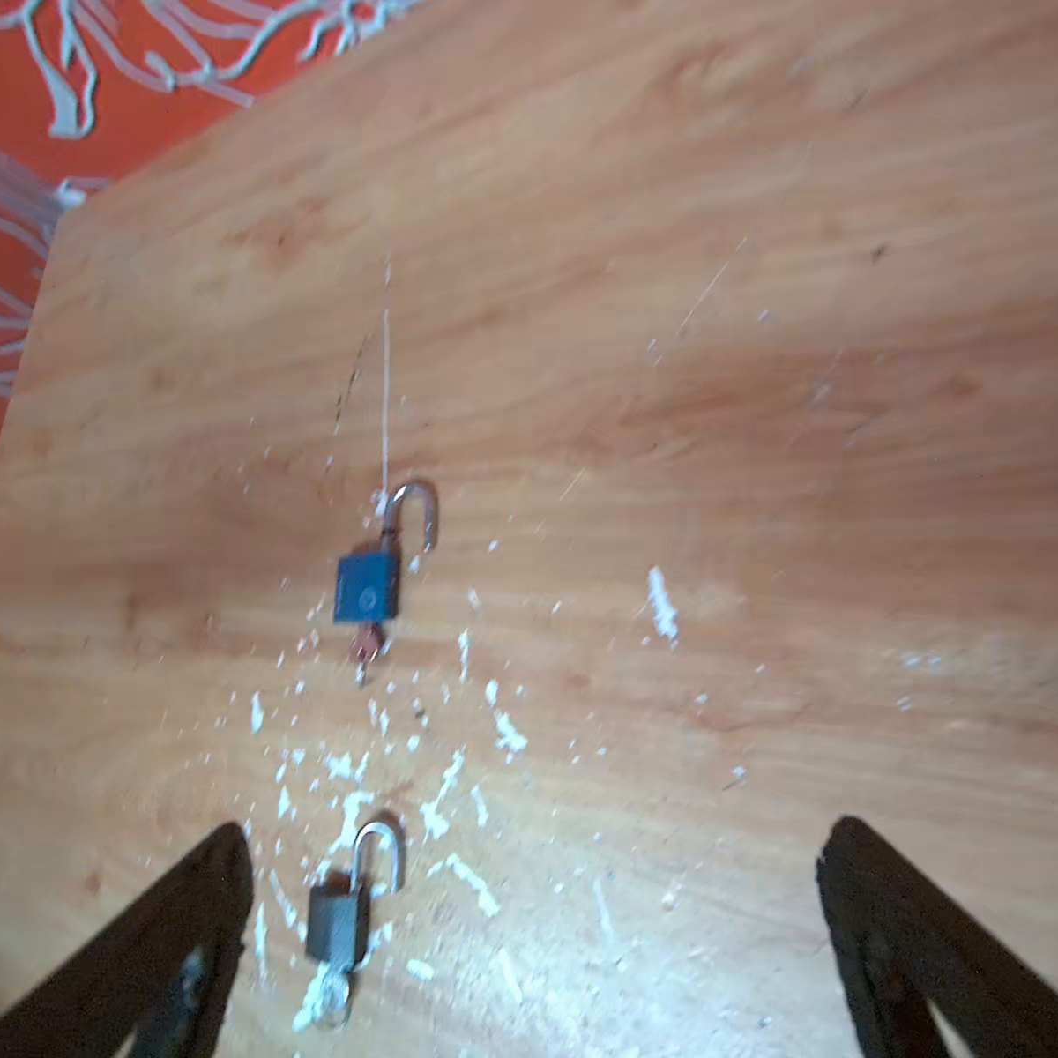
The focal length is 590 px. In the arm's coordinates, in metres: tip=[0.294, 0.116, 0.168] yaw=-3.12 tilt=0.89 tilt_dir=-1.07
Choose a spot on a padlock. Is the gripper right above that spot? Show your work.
Padlock: at (339, 901)
Going straight down, the gripper lands at: (740, 763)
Gap right in the picture ≈ -0.191 m
Gap up in the picture ≈ -0.063 m
Picture right, in the arm's axes = (cos(yaw), sin(yaw)) = (cos(-3.12), sin(-3.12)) = (-1.000, -0.022)
Picture up, in the arm's axes = (-sin(yaw), cos(yaw)) = (0.022, -1.000)
Move = gap right * picture right + gap up * picture up = -0.191 * (-1.000, -0.022) + (-0.063) * (0.022, -1.000) = (0.190, 0.067) m
Goal = tip + move = (0.294, 0.116) + (0.190, 0.067) = (0.484, 0.183) m
Distance to move = sqrt(0.190^2 + 0.067^2) = 0.201 m
Lined up (within 0.02 m)? 0.201 >= 0.02, so no
